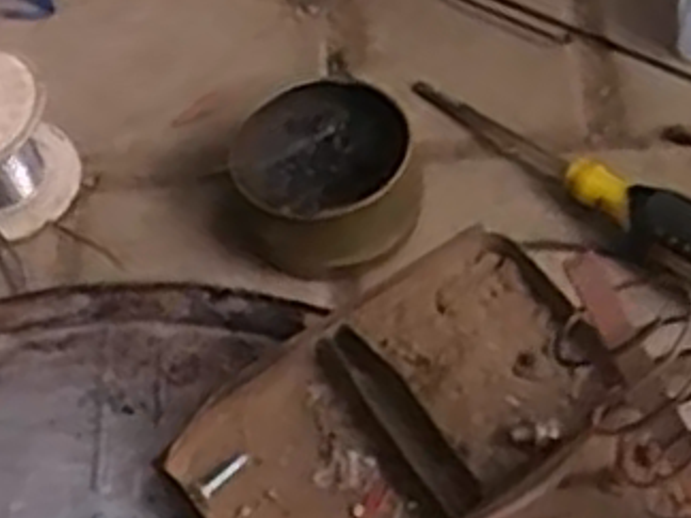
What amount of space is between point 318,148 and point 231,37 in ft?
0.263

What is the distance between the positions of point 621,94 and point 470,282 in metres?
0.169

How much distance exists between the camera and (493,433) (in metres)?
0.342

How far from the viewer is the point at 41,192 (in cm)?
48.2

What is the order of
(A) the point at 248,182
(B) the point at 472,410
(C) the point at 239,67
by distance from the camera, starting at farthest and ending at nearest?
(C) the point at 239,67 > (A) the point at 248,182 > (B) the point at 472,410

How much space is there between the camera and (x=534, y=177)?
0.476m

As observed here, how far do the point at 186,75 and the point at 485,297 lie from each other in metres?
0.202

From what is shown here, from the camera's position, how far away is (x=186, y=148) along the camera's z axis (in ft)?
1.618

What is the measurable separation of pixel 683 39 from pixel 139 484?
27.5cm

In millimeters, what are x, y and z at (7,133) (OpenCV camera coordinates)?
(-113, -42, 440)

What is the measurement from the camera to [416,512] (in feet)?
1.086

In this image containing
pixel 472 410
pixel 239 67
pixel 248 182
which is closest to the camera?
pixel 472 410

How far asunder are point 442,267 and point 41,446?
12.0 centimetres

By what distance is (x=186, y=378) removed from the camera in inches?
14.56

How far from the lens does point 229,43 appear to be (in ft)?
1.713

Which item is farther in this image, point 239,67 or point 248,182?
point 239,67

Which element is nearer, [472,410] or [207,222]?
[472,410]

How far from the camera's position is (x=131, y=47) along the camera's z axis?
526mm

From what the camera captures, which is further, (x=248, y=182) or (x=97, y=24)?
(x=97, y=24)

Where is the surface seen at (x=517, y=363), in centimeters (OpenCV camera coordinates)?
(4.7, 2.8, 35.2)

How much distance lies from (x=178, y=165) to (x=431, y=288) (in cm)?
16.4

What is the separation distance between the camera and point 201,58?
52.1 cm

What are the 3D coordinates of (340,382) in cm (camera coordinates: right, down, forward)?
(-0.1, 3.3, 34.9)
